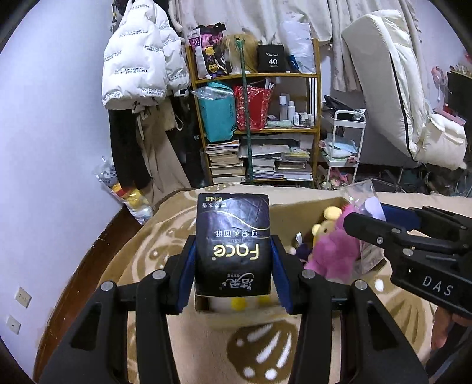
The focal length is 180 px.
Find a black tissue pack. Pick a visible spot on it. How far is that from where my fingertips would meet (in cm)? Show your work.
Where the fingertips would meet: at (233, 240), depth ≈ 13.1 cm
Black tissue pack: at (233, 264), depth ≈ 9.8 cm
Forward = object depth − fingertip depth = 9.8 − 13.1 = -3.3 cm
Right of the fingertips ≈ 0.0 cm
Down from the fingertips ≈ 0.6 cm
Distance = √(forward² + right² + down²) = √((-3.3)² + 0.0² + 0.6²) = 3.4 cm
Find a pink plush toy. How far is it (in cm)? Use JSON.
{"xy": [336, 251], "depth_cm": 17.0}
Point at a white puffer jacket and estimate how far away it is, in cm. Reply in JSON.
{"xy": [144, 64], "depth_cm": 52.6}
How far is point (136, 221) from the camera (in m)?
1.163
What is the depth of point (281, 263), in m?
0.088
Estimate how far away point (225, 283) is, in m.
0.095
